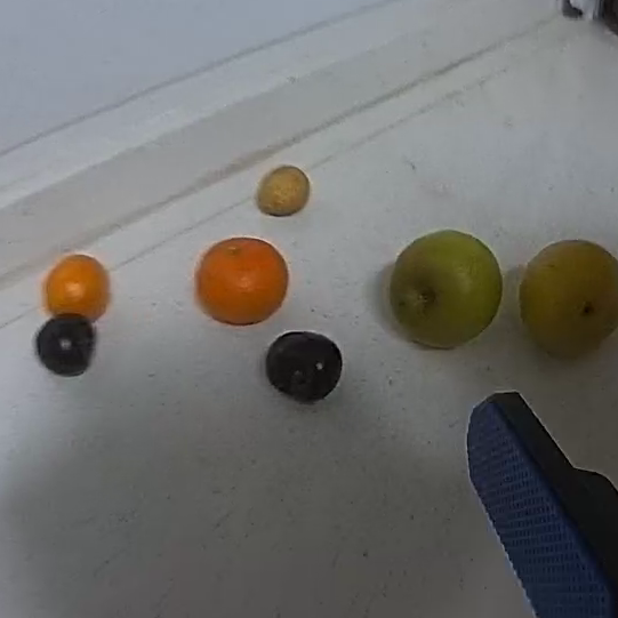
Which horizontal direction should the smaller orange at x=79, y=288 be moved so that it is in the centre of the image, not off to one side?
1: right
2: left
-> 1
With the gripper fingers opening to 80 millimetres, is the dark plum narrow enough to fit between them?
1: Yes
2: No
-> 1
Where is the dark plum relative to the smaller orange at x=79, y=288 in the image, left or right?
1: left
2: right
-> 2
